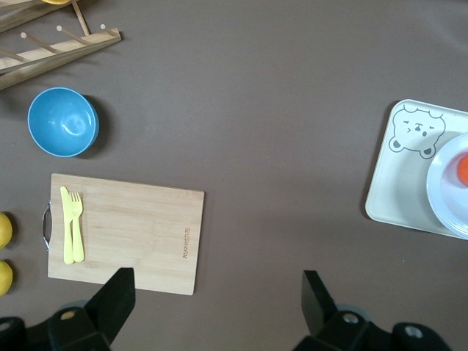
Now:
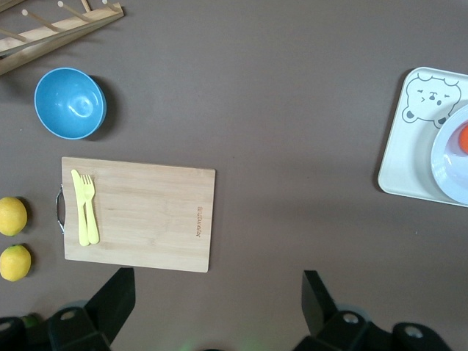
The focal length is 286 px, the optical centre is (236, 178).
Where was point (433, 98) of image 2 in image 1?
[418, 129]
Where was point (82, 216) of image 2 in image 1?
[68, 234]
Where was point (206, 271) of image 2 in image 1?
[191, 293]
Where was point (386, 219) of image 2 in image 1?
[374, 247]
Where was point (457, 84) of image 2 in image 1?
[441, 117]
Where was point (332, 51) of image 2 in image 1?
[321, 80]
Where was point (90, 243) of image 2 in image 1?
[74, 261]
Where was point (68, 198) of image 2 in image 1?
[55, 215]
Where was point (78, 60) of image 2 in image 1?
[74, 80]
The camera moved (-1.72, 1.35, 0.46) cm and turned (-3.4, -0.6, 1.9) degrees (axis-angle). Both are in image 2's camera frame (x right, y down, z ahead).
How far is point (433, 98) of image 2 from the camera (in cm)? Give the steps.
Same point in image 1: (418, 129)
Lens distortion: small
With the camera's turn undone = (418, 129) rotated by (3.4, 0.6, -1.9) degrees = (423, 105)
Disparity in x = 423 - 433 = -10 px
Pixels from centre = 423 - 236 = 187 px
Depth = (focal length * move right - pixels from centre * move ahead) / disparity = (286 * (-1.72) - 187 * 0.46) / (-10) = (-491.92 - 86.02) / (-10) = -577.94 / (-10) = 57.8 cm
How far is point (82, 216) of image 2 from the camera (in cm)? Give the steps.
Same point in image 1: (68, 234)
Lens distortion: small
With the camera's turn undone = (68, 234) rotated by (3.4, 0.6, -1.9) degrees = (75, 222)
Disparity in x = 75 - 82 = -7 px, too small to triangulate
Depth by eye: about 62.2 cm
